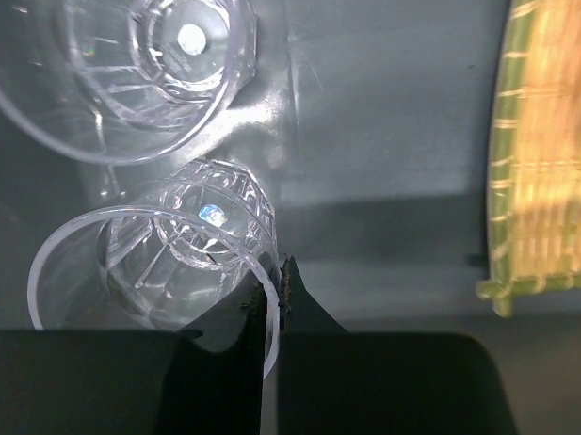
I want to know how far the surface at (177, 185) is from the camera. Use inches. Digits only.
8.1

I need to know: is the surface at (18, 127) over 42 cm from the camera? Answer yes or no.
No

